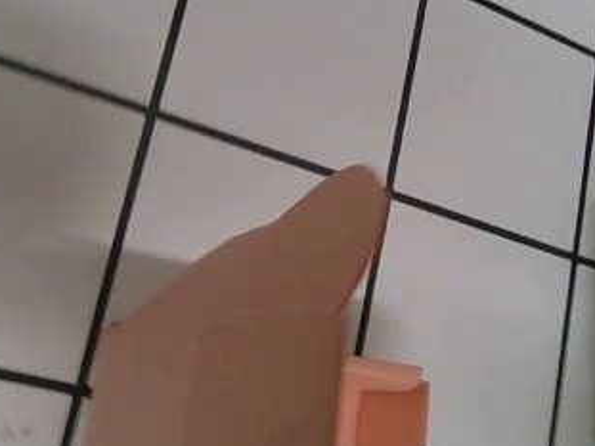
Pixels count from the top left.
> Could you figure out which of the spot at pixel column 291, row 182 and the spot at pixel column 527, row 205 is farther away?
the spot at pixel column 527, row 205
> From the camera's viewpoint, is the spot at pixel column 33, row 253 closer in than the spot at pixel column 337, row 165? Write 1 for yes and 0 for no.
1
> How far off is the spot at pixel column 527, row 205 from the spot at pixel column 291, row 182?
roughly 11 cm
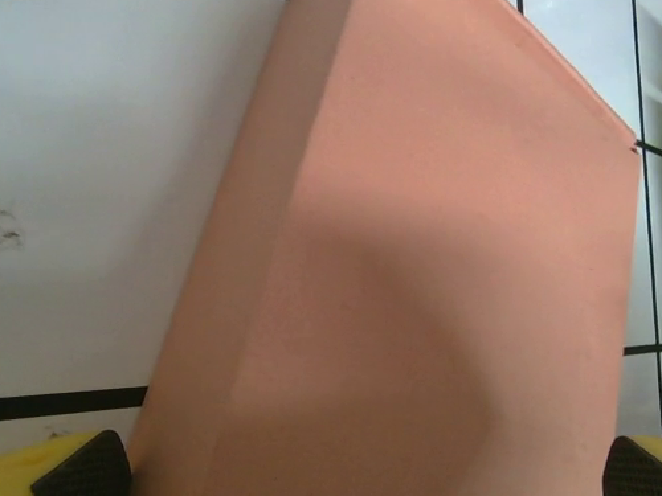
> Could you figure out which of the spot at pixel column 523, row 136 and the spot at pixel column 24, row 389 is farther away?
the spot at pixel column 523, row 136
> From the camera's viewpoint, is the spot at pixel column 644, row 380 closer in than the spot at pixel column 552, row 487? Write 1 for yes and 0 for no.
0
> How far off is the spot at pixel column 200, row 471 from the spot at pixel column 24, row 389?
roughly 4 cm
